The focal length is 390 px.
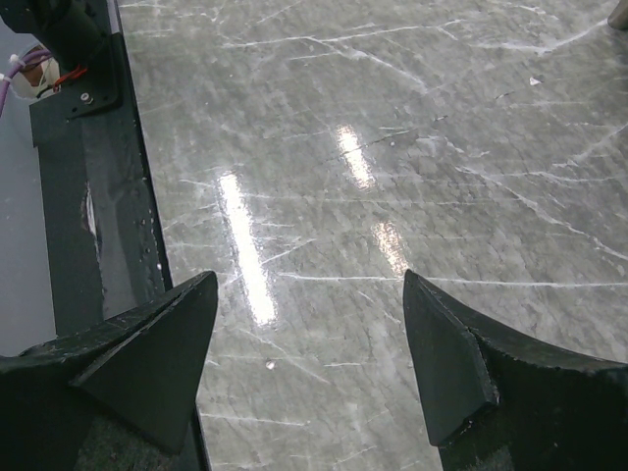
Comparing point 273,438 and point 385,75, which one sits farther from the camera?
point 385,75

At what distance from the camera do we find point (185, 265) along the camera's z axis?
38.4cm

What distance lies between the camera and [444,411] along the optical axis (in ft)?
0.31

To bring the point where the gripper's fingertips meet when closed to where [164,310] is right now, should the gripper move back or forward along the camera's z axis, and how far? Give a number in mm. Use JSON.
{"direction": "back", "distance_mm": 47}

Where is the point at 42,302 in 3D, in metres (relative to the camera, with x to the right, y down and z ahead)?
(-0.284, 0.070, 0.389)

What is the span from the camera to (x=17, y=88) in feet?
1.59

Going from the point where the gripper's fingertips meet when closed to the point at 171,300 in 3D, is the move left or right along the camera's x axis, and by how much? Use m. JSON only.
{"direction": "left", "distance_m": 0.038}

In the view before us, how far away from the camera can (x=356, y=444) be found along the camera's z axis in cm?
31.4

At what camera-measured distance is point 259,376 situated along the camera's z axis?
13.44 inches

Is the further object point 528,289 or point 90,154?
point 90,154

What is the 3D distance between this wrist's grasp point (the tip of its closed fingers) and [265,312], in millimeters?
221

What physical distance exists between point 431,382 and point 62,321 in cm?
39.7

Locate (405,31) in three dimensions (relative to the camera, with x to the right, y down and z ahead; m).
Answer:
(0.096, -0.229, 0.435)

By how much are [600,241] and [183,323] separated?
1.194ft

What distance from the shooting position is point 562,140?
37.0cm

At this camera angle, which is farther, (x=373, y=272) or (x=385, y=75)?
(x=385, y=75)

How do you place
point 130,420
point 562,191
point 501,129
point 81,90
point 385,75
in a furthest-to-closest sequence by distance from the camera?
1. point 81,90
2. point 385,75
3. point 501,129
4. point 562,191
5. point 130,420

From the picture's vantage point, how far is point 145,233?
0.40 m

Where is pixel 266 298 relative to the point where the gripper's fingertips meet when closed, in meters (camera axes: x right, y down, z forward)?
(-0.046, 0.043, 0.213)

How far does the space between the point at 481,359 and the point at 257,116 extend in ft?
1.31

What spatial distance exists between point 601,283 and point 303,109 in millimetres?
328

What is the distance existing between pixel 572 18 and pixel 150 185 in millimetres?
490

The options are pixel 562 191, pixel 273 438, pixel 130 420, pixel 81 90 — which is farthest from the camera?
pixel 81 90

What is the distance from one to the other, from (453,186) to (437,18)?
210 mm

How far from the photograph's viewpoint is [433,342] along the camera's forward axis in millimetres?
106

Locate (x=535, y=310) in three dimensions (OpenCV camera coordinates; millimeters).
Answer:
(183, 66, 327)

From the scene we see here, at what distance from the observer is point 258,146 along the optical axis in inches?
16.32
